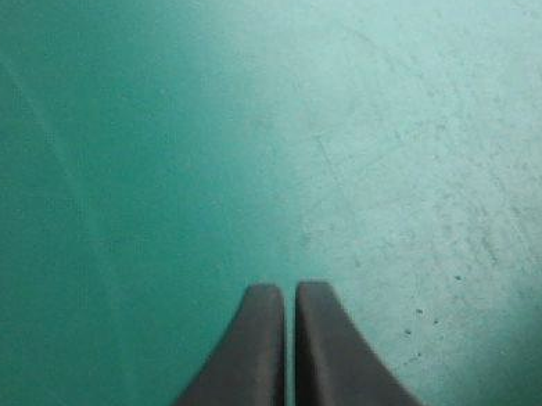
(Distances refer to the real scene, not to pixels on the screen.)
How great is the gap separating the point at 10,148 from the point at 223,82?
14.9 centimetres

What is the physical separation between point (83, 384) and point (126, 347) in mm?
32

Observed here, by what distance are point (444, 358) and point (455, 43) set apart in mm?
198

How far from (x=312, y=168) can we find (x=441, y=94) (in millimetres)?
95

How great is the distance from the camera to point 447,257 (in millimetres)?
405

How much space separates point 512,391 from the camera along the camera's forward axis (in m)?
0.381

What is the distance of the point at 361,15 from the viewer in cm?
45.4

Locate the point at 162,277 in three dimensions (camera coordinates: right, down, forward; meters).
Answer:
(-0.066, 0.045, 0.424)

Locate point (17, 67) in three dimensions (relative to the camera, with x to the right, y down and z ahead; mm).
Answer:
(-177, -95, 479)

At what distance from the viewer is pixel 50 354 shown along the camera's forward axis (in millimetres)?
421

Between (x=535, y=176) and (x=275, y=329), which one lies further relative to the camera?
(x=535, y=176)

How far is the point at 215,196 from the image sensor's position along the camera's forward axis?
1.422ft

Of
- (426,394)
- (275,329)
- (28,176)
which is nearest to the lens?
(275,329)

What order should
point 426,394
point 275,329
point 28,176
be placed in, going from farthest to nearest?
point 28,176, point 426,394, point 275,329

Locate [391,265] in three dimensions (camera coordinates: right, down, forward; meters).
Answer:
(0.071, 0.037, 0.407)

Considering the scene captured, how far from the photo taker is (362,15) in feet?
1.490

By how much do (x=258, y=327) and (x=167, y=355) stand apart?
32.5 cm

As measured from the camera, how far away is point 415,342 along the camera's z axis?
395mm

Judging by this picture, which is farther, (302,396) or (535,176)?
(535,176)

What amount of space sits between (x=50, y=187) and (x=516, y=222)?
0.292m

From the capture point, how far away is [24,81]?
18.70 inches

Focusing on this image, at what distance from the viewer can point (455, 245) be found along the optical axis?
0.406 meters

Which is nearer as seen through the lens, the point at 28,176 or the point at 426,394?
the point at 426,394
